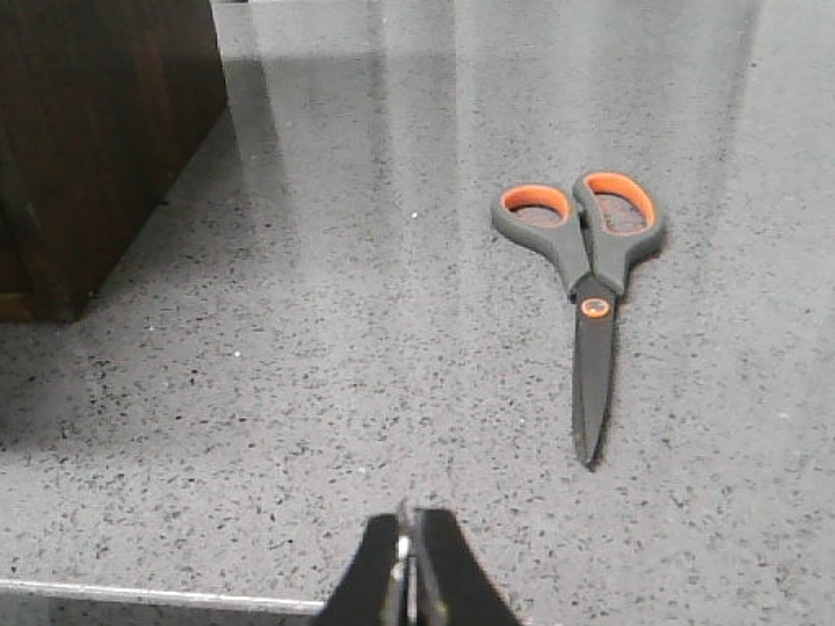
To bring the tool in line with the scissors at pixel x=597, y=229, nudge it right.
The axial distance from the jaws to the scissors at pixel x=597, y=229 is 0.263 meters.
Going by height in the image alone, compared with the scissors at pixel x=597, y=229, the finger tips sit lower.
